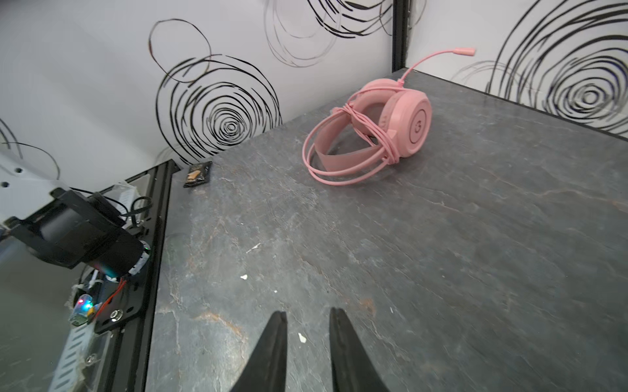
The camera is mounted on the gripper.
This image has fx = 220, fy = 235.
Operator: I need to line up with the pink headset @ <397, 106>. How far sideways, in inches? Number only. Use signs: + is right.
Robot: 5.7
Operator: Ignoring left-right and up-down, how far ahead of the fingers along the approach axis is the pink headset @ <397, 106>, in inches? Number only.
Robot: 11.7
Operator: camera image wise should i go up or down to be aiming at the pink headset @ <397, 106>
Robot: up
